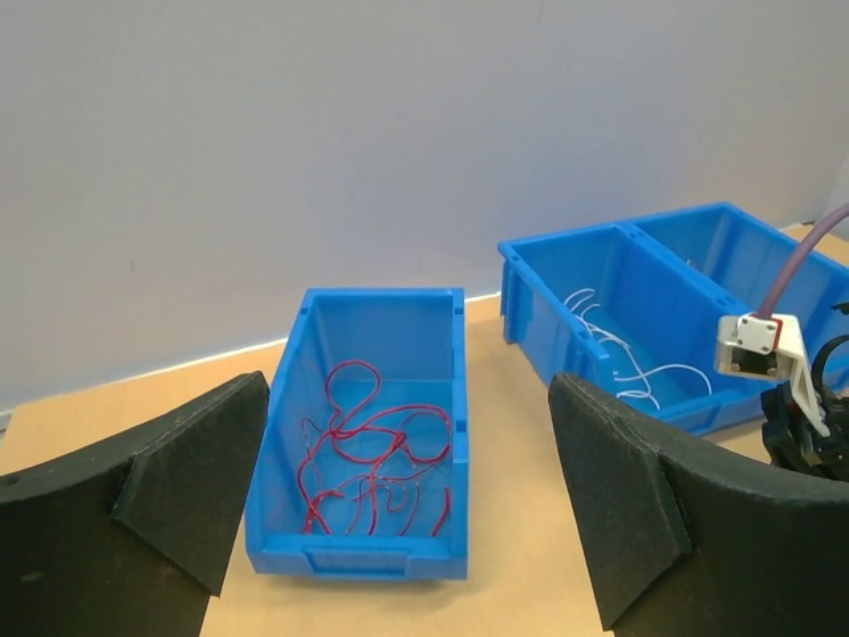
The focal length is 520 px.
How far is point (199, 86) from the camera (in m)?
0.442
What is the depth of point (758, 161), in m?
0.715
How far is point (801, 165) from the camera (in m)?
0.748
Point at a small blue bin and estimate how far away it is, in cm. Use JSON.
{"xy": [407, 332], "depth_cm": 51.2}
